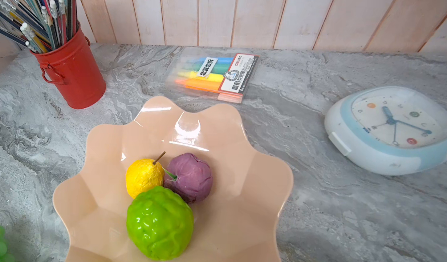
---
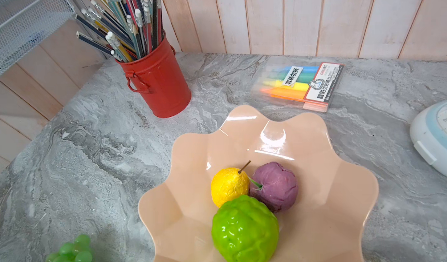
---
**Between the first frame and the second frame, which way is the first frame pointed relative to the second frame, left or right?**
right

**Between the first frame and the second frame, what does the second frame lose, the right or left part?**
right

